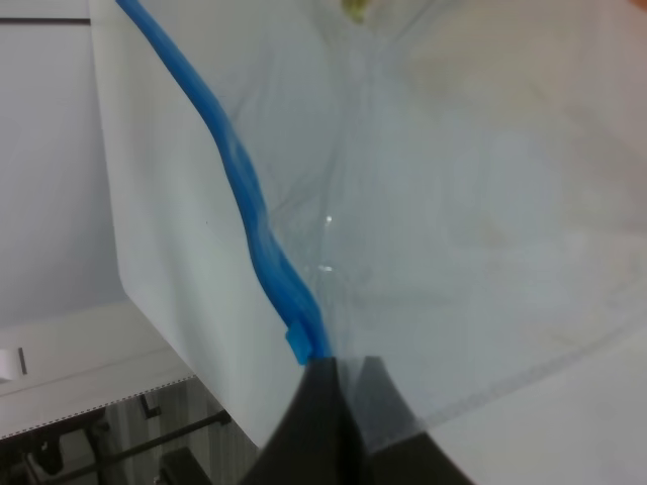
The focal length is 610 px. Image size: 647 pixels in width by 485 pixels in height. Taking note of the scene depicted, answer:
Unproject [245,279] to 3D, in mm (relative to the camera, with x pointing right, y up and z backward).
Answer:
(-62, -27, -495)

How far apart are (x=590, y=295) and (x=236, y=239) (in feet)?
1.008

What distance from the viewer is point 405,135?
29.5 cm

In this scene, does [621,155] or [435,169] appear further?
[435,169]

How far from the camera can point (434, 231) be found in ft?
0.971

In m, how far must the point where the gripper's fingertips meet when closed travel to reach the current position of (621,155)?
0.144

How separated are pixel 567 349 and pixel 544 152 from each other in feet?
0.260

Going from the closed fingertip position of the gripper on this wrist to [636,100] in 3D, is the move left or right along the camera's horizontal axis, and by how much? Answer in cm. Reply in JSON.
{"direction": "right", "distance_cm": 9.7}

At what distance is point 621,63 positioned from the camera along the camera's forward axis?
198 millimetres

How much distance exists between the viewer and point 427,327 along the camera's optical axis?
30.7 cm

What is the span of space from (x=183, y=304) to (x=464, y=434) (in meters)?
0.400

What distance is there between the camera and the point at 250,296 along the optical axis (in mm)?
495

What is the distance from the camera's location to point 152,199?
2.078 feet

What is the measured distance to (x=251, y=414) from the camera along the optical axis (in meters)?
0.553

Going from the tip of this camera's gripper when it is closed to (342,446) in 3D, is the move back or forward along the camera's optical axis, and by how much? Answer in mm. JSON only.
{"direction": "back", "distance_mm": 24}

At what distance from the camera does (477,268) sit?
279mm

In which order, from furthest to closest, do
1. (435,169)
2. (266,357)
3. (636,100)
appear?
1. (266,357)
2. (435,169)
3. (636,100)

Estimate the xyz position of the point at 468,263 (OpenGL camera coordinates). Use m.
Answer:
(0.068, -0.008, -0.283)

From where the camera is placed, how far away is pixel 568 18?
0.206 metres

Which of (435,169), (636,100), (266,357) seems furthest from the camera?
(266,357)

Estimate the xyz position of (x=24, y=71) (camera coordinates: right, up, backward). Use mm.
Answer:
(-317, 187, -657)

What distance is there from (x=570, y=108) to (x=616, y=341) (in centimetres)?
8.7

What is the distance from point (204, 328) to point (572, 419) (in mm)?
415

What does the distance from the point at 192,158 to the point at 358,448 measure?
0.445 m

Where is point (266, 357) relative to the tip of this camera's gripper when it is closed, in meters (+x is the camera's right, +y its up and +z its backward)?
(-0.050, -0.060, -0.378)

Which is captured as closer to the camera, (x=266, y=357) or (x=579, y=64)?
(x=579, y=64)
